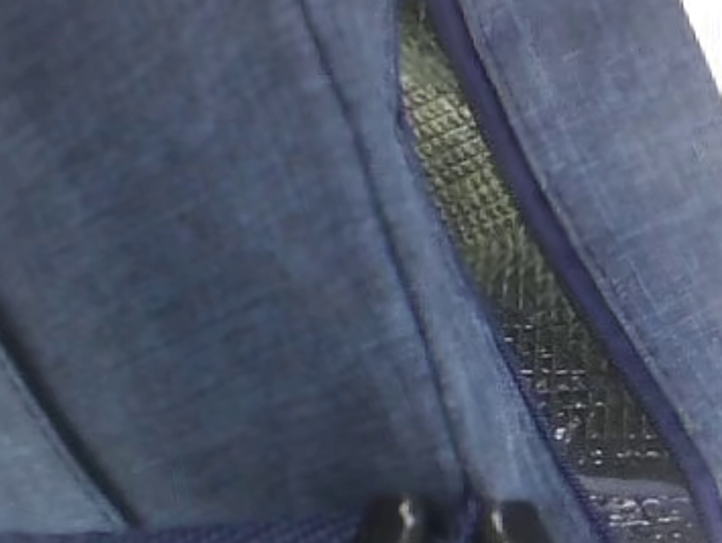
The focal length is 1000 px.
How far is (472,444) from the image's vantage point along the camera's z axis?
4.28 inches

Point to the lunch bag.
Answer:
(190, 200)

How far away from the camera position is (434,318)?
10.9cm

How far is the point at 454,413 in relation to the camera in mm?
109

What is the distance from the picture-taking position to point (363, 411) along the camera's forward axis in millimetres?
113

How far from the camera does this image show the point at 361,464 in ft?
0.38

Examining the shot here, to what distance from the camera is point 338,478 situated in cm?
11.8
